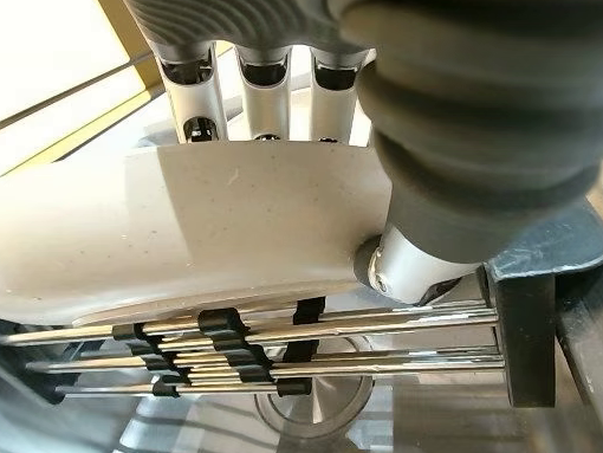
Input: Depth of the surface at (x=245, y=277) from the viewer? Roughly is fine.
Output: 9cm
Input: Tell me whether the surface at (x=166, y=28) is closer to the camera than the surface at (x=281, y=69).
Output: yes
Input: How far off is the surface at (x=281, y=69) from the surface at (x=196, y=174)? Roughly is fine.
Output: 7cm
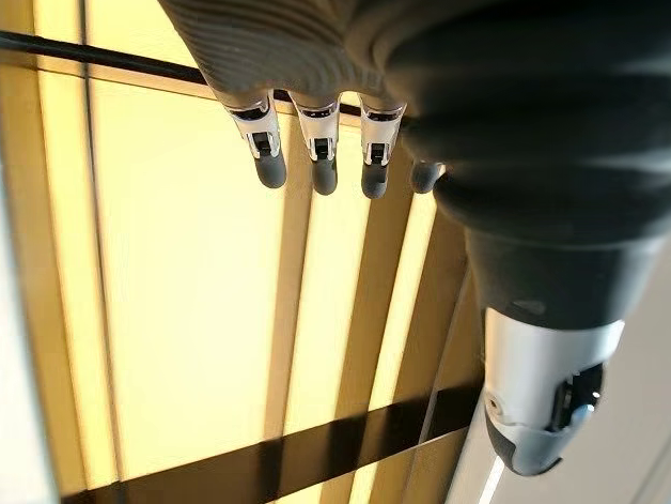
Input: Depth of the surface at (x=559, y=20) from the viewer? Roughly is fine.
Output: 4cm
Input: How far off is the surface at (x=181, y=10) from the surface at (x=433, y=152)? Roughly is fine.
Output: 6cm
